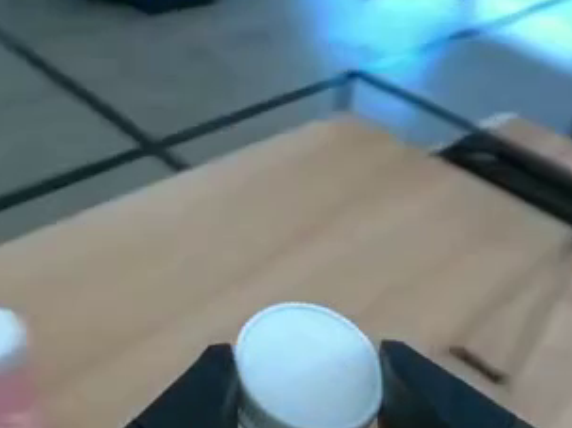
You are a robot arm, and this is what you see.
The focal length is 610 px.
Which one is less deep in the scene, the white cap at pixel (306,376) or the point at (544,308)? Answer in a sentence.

Between the white cap at pixel (306,376) and the point at (544,308), the one that comes first in depth is the white cap at pixel (306,376).

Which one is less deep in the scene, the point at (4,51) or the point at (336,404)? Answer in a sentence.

Between the point at (4,51) and the point at (336,404), the one that comes first in depth is the point at (336,404).

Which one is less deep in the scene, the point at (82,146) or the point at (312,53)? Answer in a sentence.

Between the point at (82,146) and the point at (312,53), the one that comes first in depth is the point at (82,146).

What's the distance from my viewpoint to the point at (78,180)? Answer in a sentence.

The camera's distance to the point at (78,180) comes out to 2.1 m.

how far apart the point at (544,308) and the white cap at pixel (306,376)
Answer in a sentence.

The straight-line distance between the point at (544,308) and the white cap at pixel (306,376) is 0.5 m.

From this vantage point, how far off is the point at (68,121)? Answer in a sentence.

The distance between the lens and the point at (68,121) is 2.4 m.

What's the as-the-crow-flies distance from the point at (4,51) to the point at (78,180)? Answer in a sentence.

The Euclidean distance from the point at (4,51) to the point at (78,180) measures 1.2 m.

